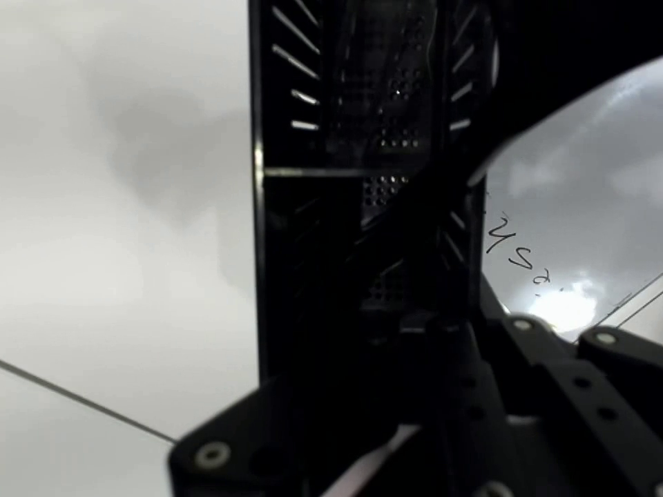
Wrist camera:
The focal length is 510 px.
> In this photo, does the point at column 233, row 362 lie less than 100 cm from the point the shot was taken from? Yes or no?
yes
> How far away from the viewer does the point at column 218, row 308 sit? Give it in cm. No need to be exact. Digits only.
45
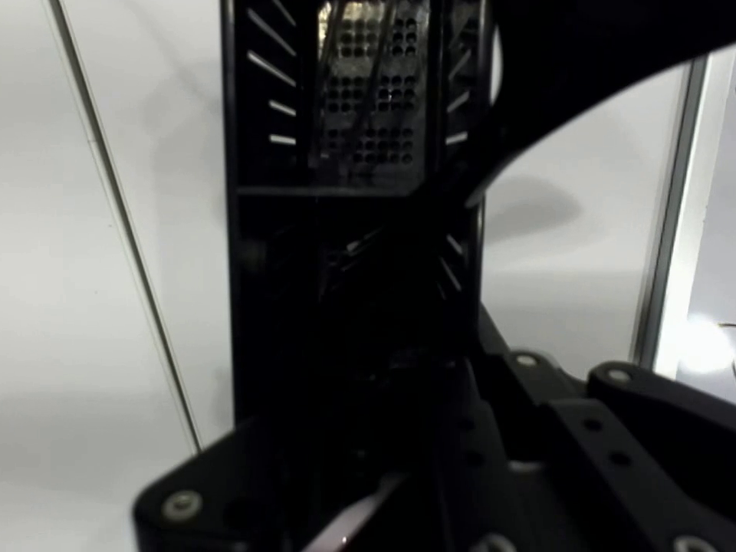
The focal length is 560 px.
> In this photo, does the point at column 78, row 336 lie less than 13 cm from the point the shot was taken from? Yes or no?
no
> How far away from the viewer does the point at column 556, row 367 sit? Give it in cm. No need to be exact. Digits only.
13
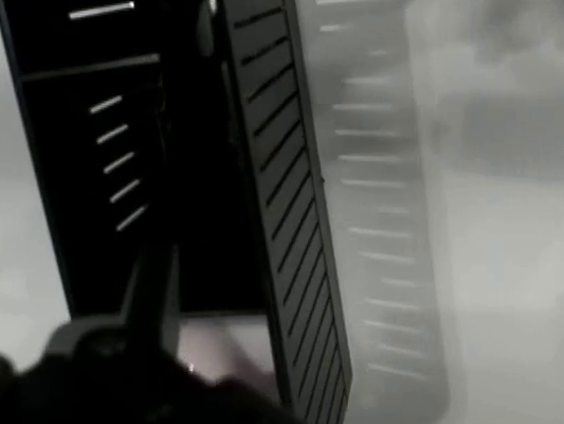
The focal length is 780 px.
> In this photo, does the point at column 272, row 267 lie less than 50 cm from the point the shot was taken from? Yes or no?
yes
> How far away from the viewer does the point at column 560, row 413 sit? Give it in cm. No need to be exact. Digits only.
32
